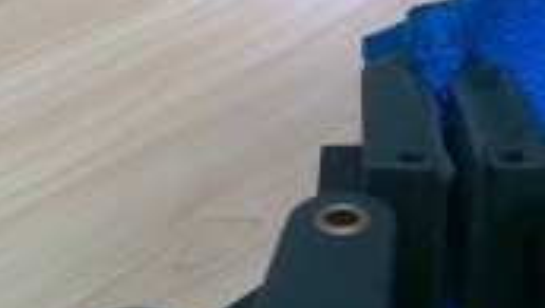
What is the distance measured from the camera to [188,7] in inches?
12.14

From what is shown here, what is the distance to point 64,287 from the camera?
0.239 m

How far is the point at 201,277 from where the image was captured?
23.7cm

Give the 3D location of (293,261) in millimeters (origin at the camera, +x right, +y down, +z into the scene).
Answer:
(2, 10, 66)

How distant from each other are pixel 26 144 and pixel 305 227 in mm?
223

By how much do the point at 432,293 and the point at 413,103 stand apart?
0.026 meters

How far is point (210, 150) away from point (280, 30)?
0.219 feet

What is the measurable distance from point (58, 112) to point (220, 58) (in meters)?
0.066

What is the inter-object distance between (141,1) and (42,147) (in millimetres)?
82

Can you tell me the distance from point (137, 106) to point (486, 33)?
19.1 centimetres

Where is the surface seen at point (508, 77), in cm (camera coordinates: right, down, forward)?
(3.4, -1.1, 9.5)

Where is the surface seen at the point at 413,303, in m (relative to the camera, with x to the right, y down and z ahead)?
(0.017, 0.017, 0.082)

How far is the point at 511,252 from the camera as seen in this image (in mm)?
77

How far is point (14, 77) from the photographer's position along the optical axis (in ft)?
0.958

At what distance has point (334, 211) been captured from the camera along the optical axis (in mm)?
74

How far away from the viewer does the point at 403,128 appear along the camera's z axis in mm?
86

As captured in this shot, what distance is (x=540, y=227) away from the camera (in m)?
0.073

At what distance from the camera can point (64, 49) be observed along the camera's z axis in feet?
0.982
